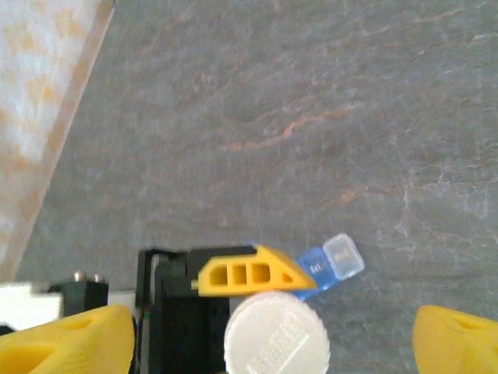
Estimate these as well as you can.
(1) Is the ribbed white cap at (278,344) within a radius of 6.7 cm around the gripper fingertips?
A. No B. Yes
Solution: B
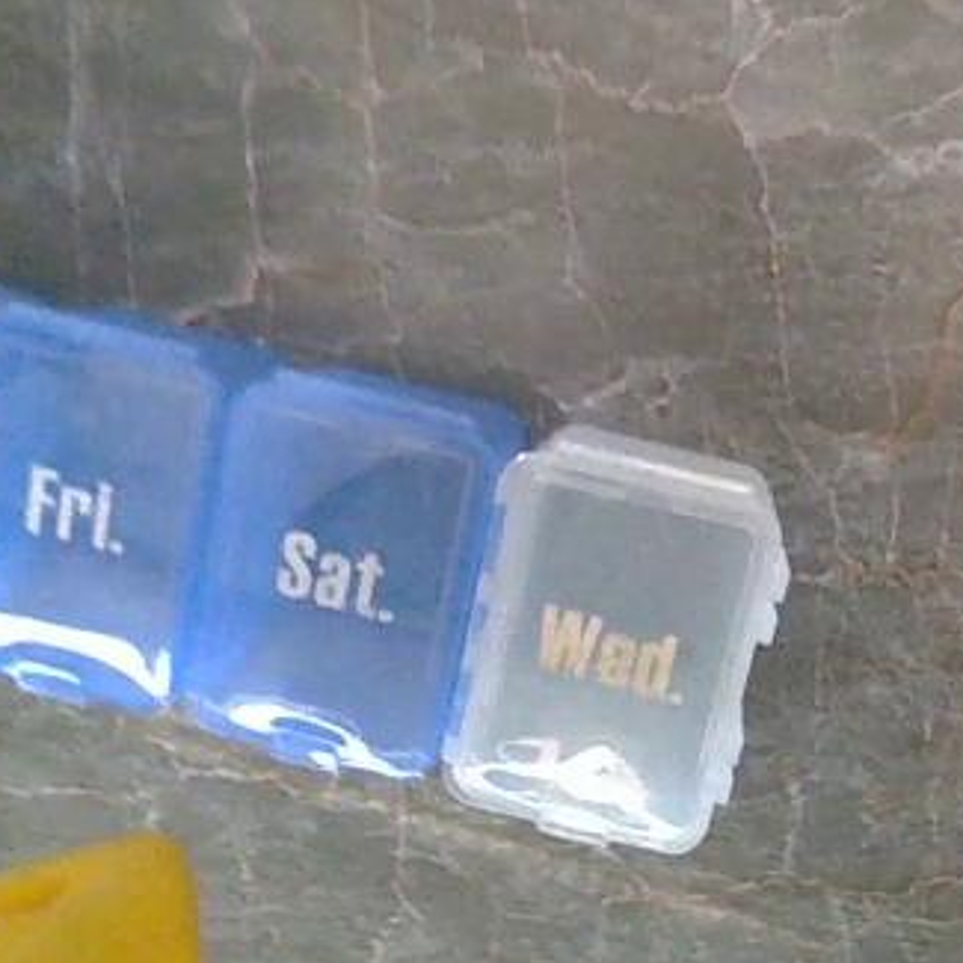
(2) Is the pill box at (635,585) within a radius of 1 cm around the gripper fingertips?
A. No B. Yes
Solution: A
